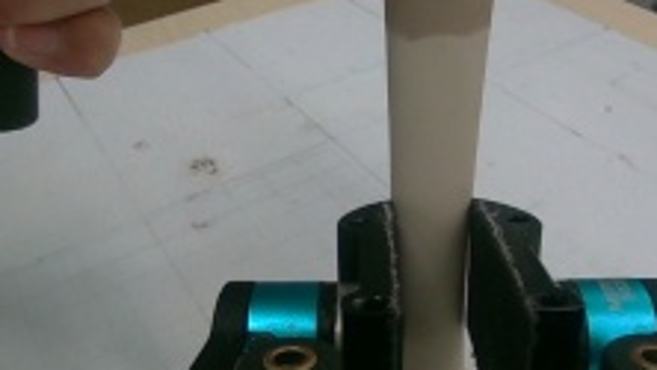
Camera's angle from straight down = 53°
